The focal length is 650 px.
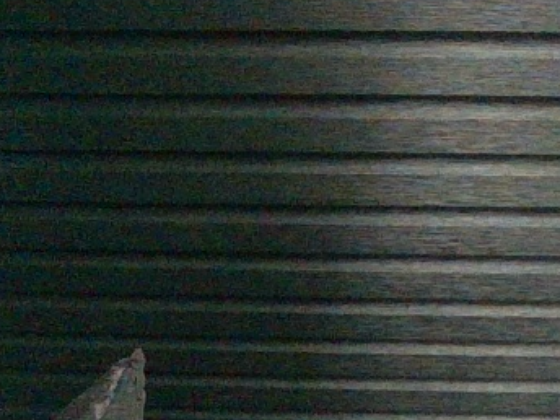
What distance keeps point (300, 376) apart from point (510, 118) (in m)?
0.162

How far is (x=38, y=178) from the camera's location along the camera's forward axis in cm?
28.3

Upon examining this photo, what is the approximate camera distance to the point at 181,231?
28.8cm

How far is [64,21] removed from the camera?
246 millimetres

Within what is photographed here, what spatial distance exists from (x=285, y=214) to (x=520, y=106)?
105 millimetres

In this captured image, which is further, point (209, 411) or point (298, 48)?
point (209, 411)

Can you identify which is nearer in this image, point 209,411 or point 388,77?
point 388,77

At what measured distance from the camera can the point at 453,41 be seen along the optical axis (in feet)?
0.776

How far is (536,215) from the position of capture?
0.879 feet

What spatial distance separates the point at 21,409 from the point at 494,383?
24.1cm

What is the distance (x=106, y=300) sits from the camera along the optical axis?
0.311 meters

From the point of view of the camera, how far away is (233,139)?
0.262m

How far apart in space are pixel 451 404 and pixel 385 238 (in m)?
0.109

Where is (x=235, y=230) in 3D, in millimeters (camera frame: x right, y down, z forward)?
(-19, 9, 285)

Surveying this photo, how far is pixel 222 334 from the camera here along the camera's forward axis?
31.3cm

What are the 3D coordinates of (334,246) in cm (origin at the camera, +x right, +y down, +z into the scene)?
(2.4, 1.6, 28.3)

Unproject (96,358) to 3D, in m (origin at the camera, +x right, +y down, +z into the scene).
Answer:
(-0.088, 0.073, 0.325)

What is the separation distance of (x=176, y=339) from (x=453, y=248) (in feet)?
0.453

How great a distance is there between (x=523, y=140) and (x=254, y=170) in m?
0.108

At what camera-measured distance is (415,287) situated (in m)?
0.289
